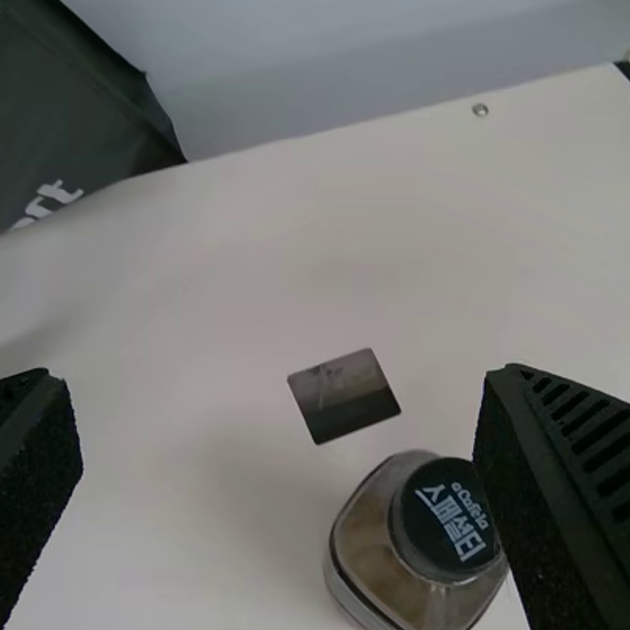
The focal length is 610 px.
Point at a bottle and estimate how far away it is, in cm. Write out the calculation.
Position in the image: (384, 552)
Edge pixels: (349, 500), (495, 597)
Span in pixels = √((495 - 349)² + (597 - 500)²) = 175 px
Actual span ≈ 6.4 cm
Depth = focal length × actual span / span in pixels = 610 × 6.4 / 175 = 22.3 cm
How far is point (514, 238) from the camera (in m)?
0.47
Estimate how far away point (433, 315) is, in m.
0.43
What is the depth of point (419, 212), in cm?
47.7
